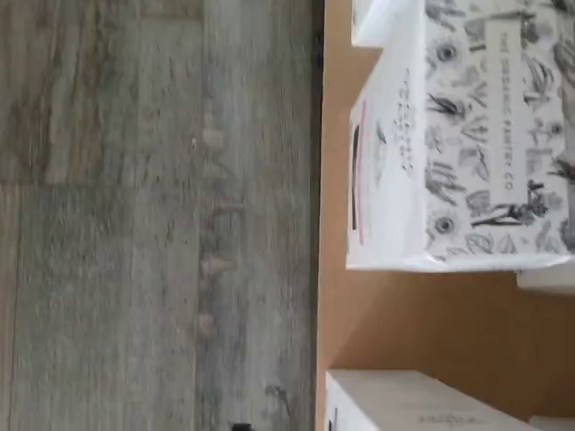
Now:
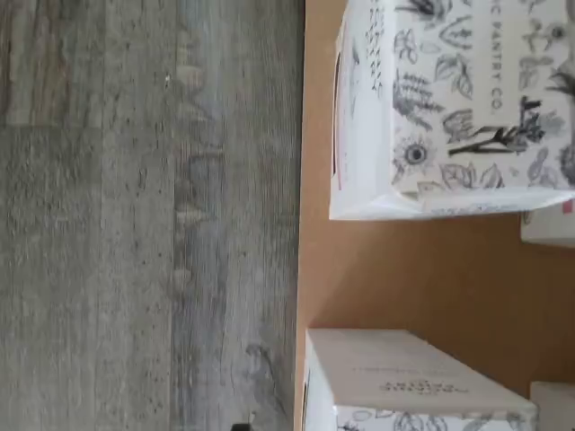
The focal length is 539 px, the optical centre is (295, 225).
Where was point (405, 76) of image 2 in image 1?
[434, 163]
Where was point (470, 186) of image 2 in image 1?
[489, 252]
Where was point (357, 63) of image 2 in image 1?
[383, 142]
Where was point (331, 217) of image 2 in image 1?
[347, 266]
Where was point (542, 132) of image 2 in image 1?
[545, 208]
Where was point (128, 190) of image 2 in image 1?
[157, 242]
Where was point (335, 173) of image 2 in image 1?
[356, 229]
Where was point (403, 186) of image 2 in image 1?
[435, 251]
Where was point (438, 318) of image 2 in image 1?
[447, 359]
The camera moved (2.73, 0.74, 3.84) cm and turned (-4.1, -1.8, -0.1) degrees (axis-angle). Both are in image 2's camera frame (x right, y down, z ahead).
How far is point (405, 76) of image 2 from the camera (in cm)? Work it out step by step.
Same point in image 1: (434, 163)
Lens distortion: small
With the camera's turn undone = (434, 163) rotated by (4.1, 1.8, 0.1) degrees = (454, 123)
Shift in x = 454 - 405 = 49 px
Pixels from centre = 454 - 295 = 159 px
Depth = (focal length × move right - pixels from centre × move ahead) / shift = (539 × 2.73 - 159 × 3.84) / 49 = (1471.47 - 610.56) / 49 = 860.91 / 49 = 17.6 cm
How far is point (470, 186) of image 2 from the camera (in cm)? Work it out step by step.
Same point in image 1: (489, 252)
Lens distortion: small
With the camera's turn undone = (489, 252) rotated by (4.1, 1.8, 0.1) degrees = (508, 214)
Shift in x = 508 - 470 = 38 px
Pixels from centre = 508 - 295 = 213 px
Depth = (focal length × move right - pixels from centre × move ahead) / shift = (539 × 2.73 - 213 × 3.84) / 38 = (1471.47 - 817.92) / 38 = 653.55 / 38 = 17.2 cm
